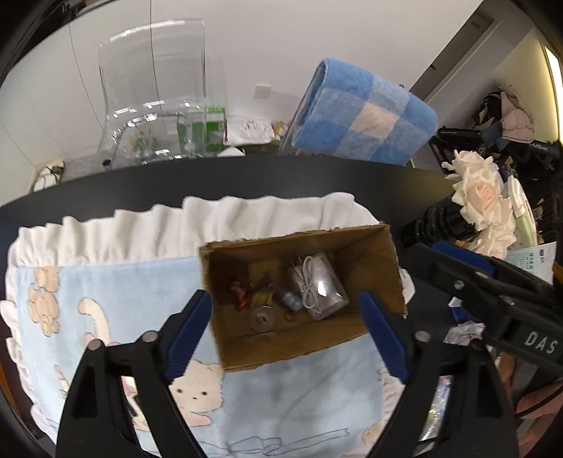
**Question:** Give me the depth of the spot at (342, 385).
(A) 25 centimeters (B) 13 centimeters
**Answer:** A

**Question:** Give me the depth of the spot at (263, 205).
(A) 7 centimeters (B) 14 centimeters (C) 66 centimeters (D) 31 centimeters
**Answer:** D

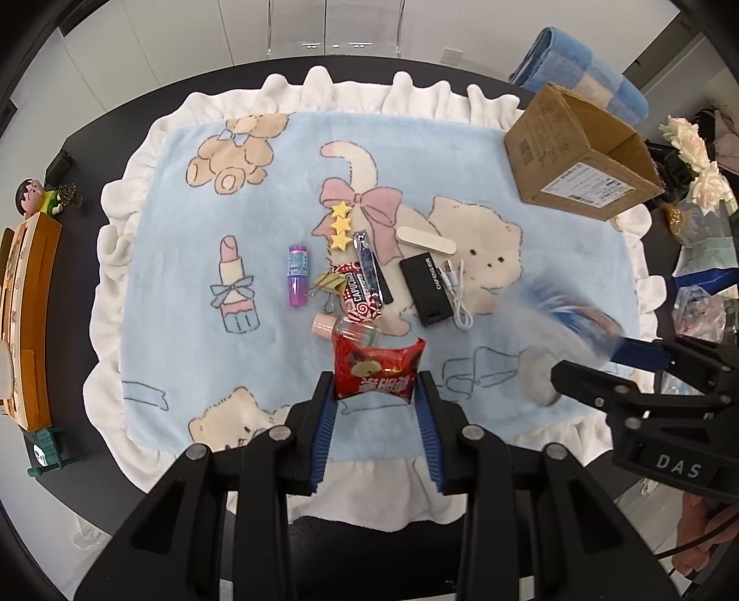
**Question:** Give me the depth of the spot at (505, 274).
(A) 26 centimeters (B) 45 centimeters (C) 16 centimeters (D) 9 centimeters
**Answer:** A

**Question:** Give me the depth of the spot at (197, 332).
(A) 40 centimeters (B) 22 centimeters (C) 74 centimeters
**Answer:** B

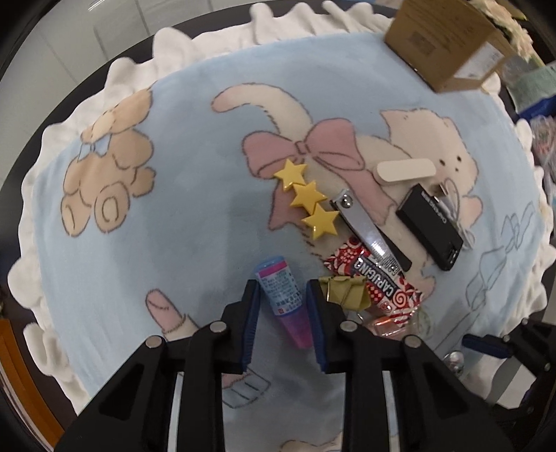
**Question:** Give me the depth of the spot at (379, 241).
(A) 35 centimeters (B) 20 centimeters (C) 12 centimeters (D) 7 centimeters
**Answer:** C

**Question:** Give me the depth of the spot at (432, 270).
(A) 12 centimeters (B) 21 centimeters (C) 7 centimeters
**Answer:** A

